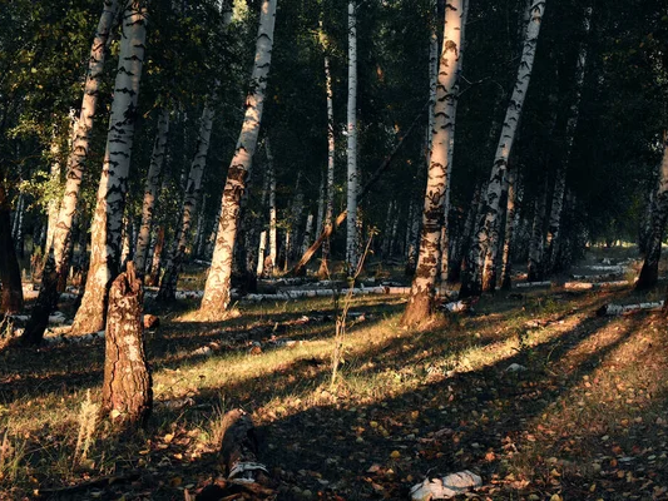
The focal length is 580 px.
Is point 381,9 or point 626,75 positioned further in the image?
point 381,9

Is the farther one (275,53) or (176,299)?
(275,53)

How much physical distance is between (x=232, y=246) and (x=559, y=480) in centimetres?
932

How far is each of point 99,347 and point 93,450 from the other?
17.7 ft

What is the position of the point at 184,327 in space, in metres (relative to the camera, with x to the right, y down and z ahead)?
(-3.13, 1.62, 12.26)

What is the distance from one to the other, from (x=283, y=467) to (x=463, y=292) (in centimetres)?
1390

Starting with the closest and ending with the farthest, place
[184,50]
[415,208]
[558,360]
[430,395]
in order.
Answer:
1. [430,395]
2. [558,360]
3. [184,50]
4. [415,208]

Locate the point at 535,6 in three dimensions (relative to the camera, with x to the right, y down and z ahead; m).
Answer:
(5.30, -6.40, 15.29)

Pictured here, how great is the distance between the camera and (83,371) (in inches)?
331

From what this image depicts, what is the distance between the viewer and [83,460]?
471cm

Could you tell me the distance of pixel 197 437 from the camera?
557 centimetres

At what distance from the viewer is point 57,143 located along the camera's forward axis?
14.1 m

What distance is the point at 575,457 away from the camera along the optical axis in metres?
5.62

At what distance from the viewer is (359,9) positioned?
25151mm

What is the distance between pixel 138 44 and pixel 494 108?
51.9ft

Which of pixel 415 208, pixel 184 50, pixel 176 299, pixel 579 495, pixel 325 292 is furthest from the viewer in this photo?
pixel 415 208

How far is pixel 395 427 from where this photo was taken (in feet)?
21.7

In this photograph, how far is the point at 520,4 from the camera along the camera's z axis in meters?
22.0

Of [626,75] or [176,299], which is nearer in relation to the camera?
[626,75]

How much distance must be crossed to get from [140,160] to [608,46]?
1805 cm

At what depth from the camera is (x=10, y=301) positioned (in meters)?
12.1

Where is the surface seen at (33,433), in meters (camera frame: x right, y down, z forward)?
(-2.77, 1.69, 5.39)

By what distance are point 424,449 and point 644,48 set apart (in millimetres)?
8636
